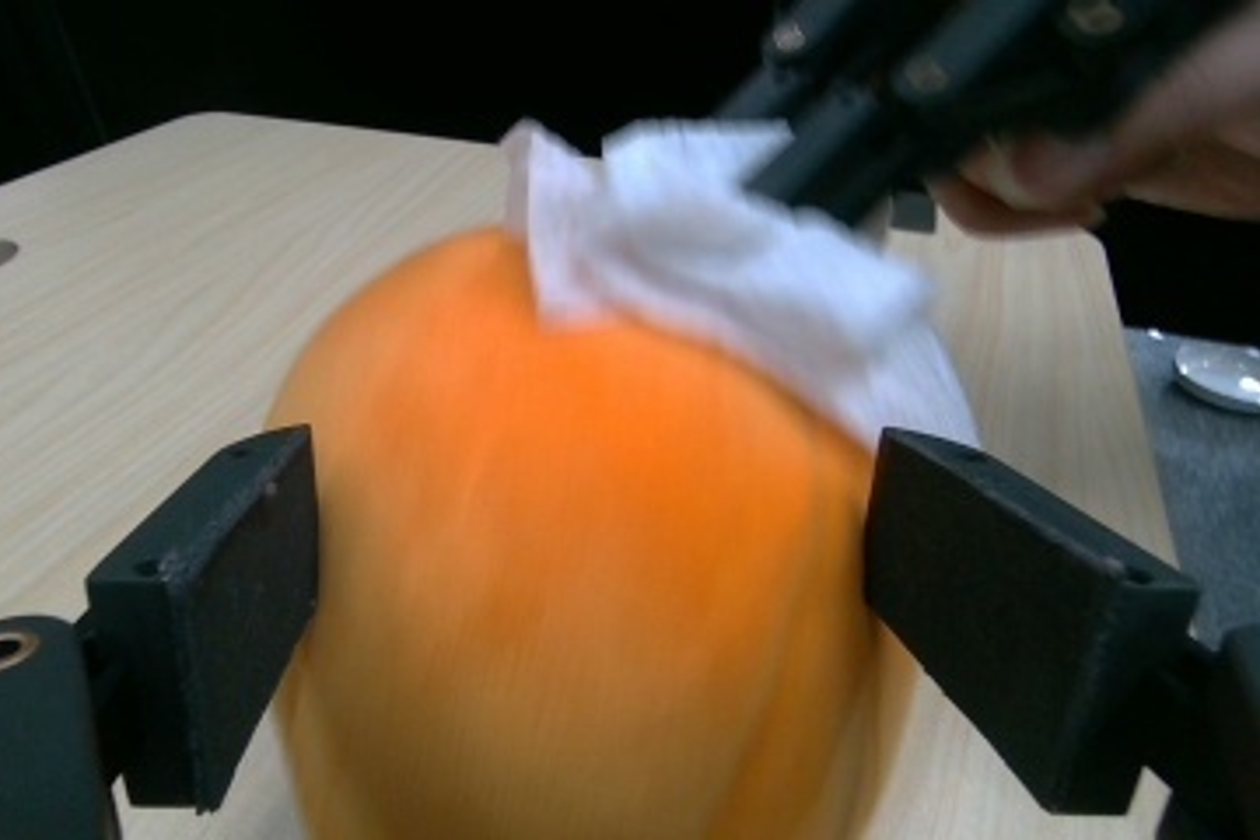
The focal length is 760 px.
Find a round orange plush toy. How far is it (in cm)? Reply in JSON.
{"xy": [600, 663], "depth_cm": 9.7}
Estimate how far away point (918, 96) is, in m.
0.123
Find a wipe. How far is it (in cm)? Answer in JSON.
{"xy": [663, 246], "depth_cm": 11.8}
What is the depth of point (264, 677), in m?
0.078
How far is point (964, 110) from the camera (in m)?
0.127
